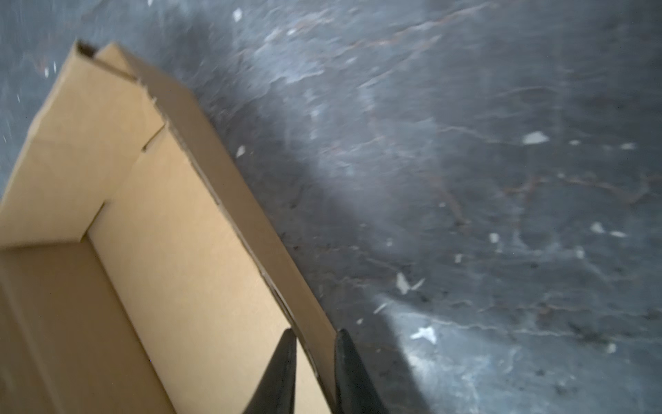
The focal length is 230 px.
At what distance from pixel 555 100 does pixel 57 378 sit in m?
0.28

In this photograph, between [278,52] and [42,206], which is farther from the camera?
[42,206]

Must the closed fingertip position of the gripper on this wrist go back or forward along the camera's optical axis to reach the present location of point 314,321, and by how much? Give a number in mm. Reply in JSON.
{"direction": "forward", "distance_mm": 18}

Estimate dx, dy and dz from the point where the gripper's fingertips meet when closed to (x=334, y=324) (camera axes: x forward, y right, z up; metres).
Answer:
(0.033, 0.011, -0.010)

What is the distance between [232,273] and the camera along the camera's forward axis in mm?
144

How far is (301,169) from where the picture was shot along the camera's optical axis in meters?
0.12

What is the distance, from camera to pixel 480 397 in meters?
0.10

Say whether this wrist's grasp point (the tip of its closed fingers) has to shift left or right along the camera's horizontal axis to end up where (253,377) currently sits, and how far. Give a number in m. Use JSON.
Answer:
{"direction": "left", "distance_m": 0.038}

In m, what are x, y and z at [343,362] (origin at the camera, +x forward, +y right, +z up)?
(0.072, 0.008, -0.045)

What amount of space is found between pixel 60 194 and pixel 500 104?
244mm

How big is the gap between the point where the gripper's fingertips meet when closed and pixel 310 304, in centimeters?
2.5

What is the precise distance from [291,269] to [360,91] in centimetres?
9.0

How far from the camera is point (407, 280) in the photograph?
0.11m

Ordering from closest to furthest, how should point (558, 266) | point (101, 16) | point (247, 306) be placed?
point (558, 266) < point (247, 306) < point (101, 16)

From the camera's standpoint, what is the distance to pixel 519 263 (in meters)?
0.10

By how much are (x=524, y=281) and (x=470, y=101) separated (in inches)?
2.83

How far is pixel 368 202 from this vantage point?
0.11 metres

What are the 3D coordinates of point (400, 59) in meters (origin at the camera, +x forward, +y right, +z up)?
(0.102, 0.037, 0.061)

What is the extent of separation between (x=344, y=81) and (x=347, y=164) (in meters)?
0.04

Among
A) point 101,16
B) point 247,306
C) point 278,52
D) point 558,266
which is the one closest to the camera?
point 558,266

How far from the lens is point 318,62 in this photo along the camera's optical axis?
4.51 inches

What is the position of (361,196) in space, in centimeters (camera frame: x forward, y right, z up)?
(11.4, 2.2, 0.5)

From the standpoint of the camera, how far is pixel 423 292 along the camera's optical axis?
109 millimetres

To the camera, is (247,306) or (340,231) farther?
(247,306)

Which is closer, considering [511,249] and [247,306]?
[511,249]

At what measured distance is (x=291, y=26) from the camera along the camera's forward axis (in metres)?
0.12

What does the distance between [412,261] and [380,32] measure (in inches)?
3.88
